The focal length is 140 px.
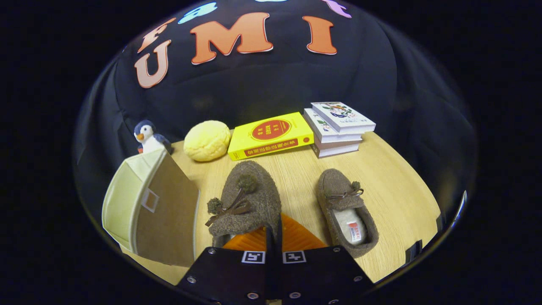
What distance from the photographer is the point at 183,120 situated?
0.60 meters

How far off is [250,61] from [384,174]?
2.281ft

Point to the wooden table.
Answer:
[402,186]

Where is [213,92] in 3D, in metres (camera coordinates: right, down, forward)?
(-0.283, -0.346, 0.526)

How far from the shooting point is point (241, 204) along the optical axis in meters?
0.12

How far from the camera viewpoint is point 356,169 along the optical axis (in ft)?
1.16

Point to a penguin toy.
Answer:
(147, 136)

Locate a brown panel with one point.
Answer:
(171, 216)

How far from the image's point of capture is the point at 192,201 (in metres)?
0.28

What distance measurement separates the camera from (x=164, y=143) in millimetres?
440

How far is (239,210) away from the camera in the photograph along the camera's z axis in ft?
0.39

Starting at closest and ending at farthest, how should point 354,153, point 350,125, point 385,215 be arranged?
1. point 385,215
2. point 350,125
3. point 354,153

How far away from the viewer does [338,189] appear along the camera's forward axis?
0.24 m

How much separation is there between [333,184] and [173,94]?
78.5cm

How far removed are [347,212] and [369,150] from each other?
335 mm

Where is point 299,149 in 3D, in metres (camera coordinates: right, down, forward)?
(0.081, -0.031, 0.459)

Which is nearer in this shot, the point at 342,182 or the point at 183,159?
the point at 342,182

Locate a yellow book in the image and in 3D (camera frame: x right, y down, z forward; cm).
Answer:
[271, 135], at (-1.3, -7.9, 43.0)

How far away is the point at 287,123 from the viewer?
0.47 metres

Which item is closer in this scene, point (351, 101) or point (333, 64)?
point (333, 64)

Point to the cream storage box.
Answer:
[125,199]

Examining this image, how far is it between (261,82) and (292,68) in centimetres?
16.0

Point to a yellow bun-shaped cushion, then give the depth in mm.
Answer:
(207, 140), 383 mm
